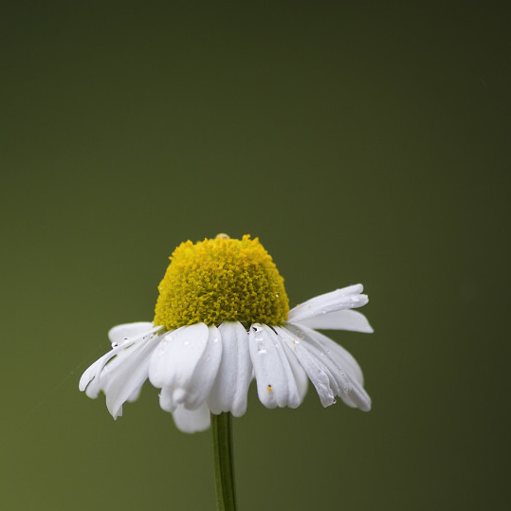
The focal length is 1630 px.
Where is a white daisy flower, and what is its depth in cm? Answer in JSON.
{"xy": [232, 340], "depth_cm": 10.6}
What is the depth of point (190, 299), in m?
0.109
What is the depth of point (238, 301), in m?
0.109
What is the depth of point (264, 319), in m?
0.109
